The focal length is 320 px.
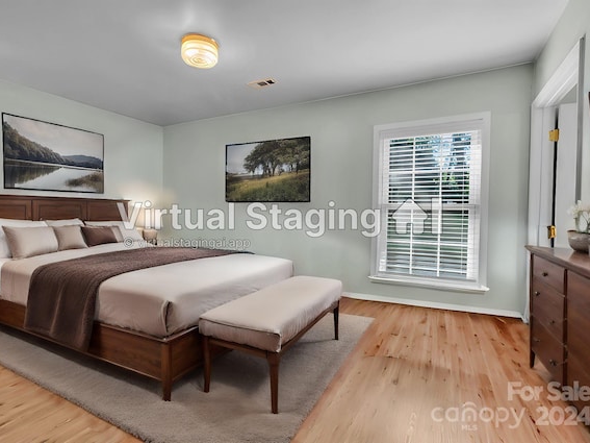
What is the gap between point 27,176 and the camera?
3642 mm

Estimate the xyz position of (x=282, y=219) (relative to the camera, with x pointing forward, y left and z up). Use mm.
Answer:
(4578, 190, 30)

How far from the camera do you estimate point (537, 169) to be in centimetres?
314

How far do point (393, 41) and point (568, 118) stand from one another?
173 cm

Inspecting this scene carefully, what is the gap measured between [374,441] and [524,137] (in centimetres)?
326

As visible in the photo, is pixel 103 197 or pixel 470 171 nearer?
pixel 470 171

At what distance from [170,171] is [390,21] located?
4215 millimetres

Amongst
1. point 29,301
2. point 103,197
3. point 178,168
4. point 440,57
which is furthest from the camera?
point 178,168

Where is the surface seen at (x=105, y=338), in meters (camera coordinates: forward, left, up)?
(2.08, 1.29, -0.79)

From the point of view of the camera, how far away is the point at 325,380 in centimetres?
212

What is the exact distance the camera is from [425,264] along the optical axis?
3.76 metres

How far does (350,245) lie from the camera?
13.6ft

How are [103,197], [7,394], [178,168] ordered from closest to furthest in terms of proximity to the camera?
[7,394] < [103,197] < [178,168]

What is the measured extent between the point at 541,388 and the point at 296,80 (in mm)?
3456

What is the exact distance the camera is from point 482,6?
2.36 m

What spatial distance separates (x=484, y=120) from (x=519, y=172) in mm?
652

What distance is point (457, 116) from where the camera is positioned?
140 inches

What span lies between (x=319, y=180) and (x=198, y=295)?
104 inches

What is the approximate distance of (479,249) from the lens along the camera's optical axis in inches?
138

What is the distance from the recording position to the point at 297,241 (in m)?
4.49

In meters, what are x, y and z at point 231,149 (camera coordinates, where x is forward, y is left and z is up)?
(4.89, 1.00, 1.12)

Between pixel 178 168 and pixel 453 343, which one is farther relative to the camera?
pixel 178 168

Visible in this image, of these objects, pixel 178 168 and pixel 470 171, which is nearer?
pixel 470 171
